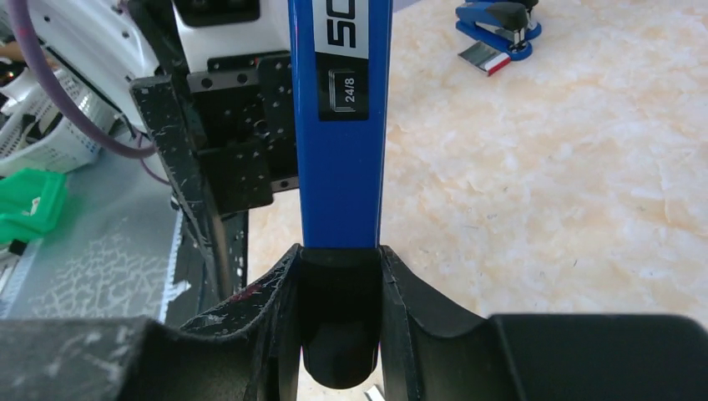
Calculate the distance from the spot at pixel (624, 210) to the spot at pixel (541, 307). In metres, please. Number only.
0.13
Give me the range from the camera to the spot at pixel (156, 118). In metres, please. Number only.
0.18
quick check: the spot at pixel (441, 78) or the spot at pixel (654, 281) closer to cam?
spot at pixel (654, 281)
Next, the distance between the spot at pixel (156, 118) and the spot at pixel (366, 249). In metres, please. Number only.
0.14
